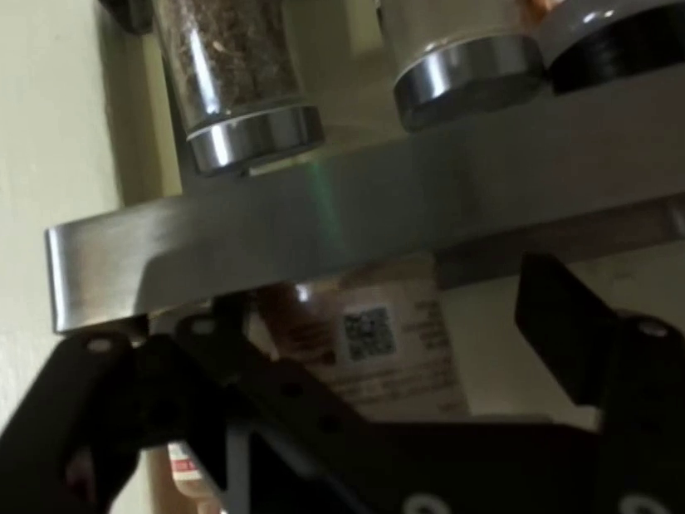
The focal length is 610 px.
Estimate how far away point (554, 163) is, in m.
0.121
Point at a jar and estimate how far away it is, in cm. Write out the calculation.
Pixel: (249, 115)
Endpoints: (162, 49), (282, 17)
Size in the image = √((282 − 162)² + (49 − 17)²) = 124 px
Physical size ≈ 3.9 cm
Distance from the camera = focal length × physical size / size in the image = 610 × 3.9 / 124 = 19.2 cm
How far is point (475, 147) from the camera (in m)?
0.125
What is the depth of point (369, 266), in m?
0.128
